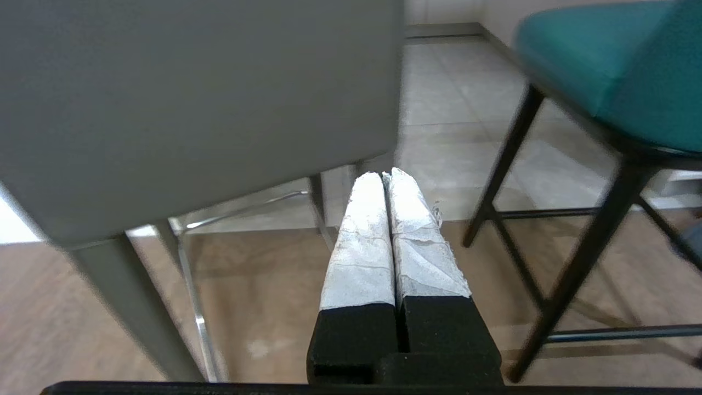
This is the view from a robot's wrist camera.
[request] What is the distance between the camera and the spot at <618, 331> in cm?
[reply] 66.0cm
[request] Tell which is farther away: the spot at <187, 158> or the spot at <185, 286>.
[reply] the spot at <185, 286>
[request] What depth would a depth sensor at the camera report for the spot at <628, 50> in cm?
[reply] 43.9cm
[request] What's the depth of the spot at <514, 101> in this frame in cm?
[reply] 168.4cm
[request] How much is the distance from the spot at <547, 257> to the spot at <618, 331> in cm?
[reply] 32.8cm
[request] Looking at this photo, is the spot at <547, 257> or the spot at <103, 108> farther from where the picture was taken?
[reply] the spot at <547, 257>
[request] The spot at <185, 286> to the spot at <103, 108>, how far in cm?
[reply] 76.9cm
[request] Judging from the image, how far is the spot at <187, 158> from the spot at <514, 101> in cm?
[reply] 169.4cm
